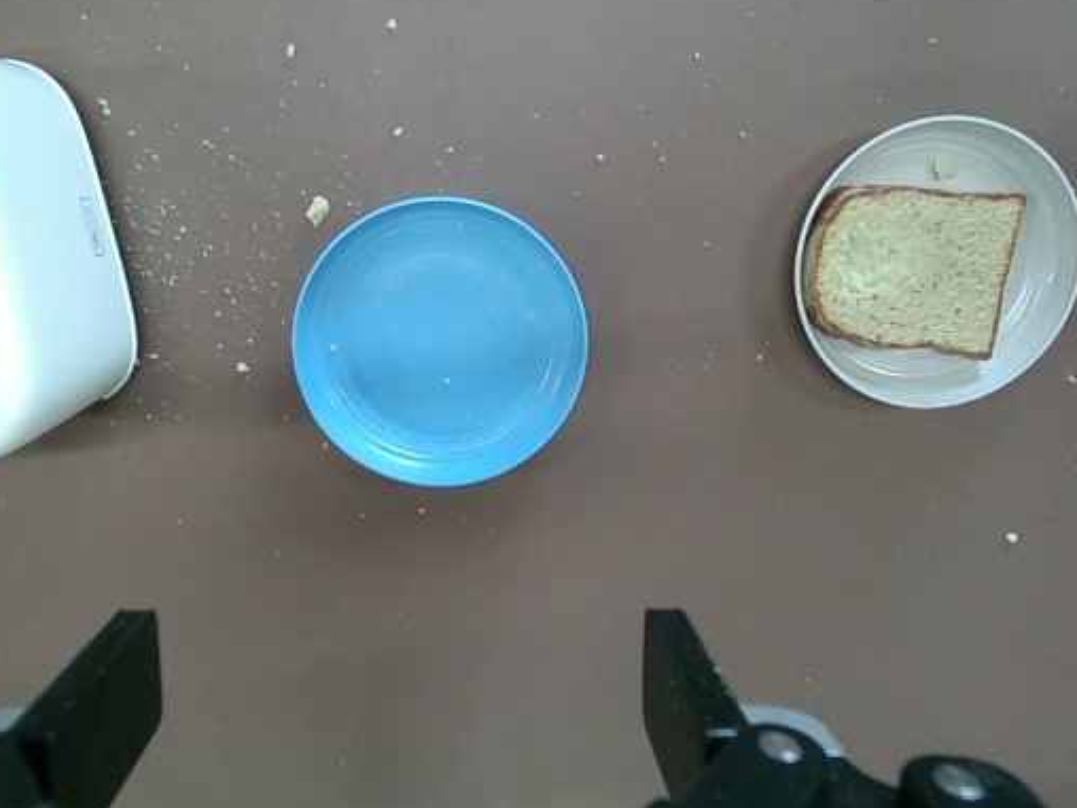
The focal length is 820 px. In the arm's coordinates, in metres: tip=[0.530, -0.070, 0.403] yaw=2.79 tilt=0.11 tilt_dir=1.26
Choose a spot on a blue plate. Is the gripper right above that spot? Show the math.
Blue plate: pixel (437, 317)
Spot straight below the gripper: (438, 291)
Error right in the picture ≈ -0.001 m
Error up in the picture ≈ -0.017 m
Picture right, in the arm's axes = (cos(yaw), sin(yaw)) = (cos(2.79), sin(2.79)) = (-0.939, 0.344)
Picture up, in the arm's axes = (-sin(yaw), cos(yaw)) = (-0.344, -0.939)
Move = error right × picture right + error up × picture up = -0.001 × (-0.939, 0.344) + (-0.017) × (-0.344, -0.939) = (0.007, 0.016) m
Goal = tip + move = (0.530, -0.070) + (0.007, 0.016) = (0.537, -0.054) m
Length of the move = √(0.007² + 0.016²) = 0.017 m
Lined up (within 0.02 m)? 0.017 < 0.02, so yes
